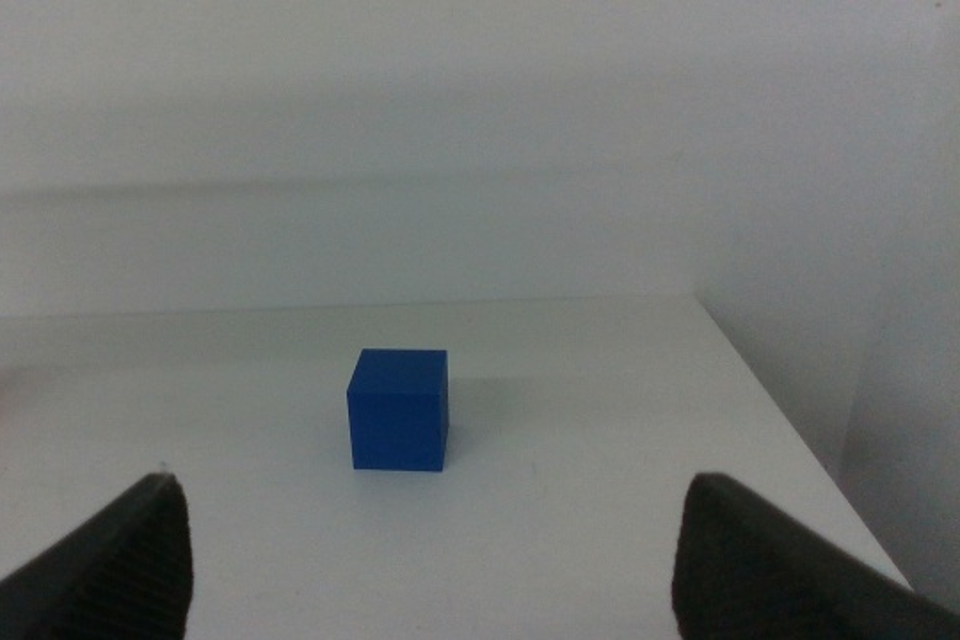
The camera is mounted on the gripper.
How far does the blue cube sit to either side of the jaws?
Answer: Left by 0.005 metres
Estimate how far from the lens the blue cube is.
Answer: Approx. 0.423 metres
